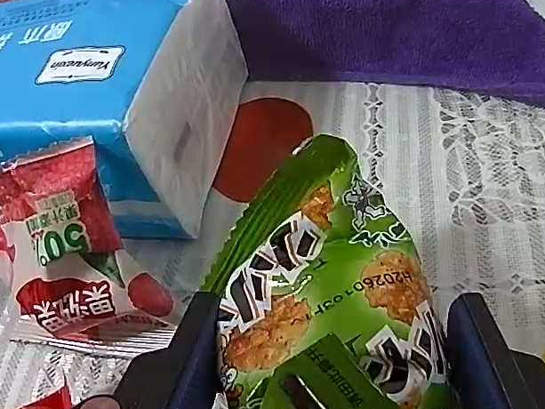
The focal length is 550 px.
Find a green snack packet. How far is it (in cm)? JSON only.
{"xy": [329, 330], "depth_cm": 9.2}
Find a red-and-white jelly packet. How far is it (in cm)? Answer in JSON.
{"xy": [38, 218], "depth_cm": 12.3}
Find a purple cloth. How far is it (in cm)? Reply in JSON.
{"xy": [423, 1], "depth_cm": 19.2}
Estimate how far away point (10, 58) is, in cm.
15.4
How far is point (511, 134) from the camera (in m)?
0.18
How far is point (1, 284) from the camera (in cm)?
16.4
